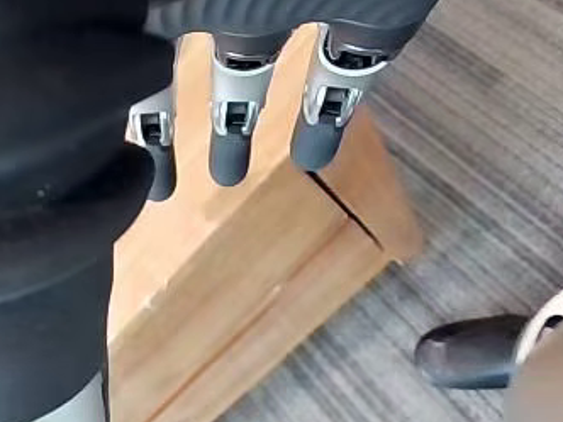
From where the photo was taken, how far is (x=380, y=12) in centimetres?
9.6

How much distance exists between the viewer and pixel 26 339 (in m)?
0.06

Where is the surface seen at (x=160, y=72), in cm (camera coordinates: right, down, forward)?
(-1.5, -1.8, 6.3)

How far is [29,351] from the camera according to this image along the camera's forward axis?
0.196 ft

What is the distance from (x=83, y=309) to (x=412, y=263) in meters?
0.62

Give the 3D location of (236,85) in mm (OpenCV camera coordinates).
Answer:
(-14, -39, 161)

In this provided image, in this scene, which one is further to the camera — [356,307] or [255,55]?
[356,307]

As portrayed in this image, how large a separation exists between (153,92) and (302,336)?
0.60 m

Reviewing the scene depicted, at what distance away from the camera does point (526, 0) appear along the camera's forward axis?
2.261 ft

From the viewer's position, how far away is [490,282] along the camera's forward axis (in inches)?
25.25

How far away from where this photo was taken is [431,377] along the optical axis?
61.3 cm

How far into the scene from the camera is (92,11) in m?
0.05

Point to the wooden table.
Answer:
(229, 287)

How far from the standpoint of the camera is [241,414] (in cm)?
66.3

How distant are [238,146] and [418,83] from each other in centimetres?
55.3

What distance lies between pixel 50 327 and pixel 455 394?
633mm

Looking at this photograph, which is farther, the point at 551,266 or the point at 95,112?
the point at 551,266

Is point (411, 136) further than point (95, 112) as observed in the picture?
Yes
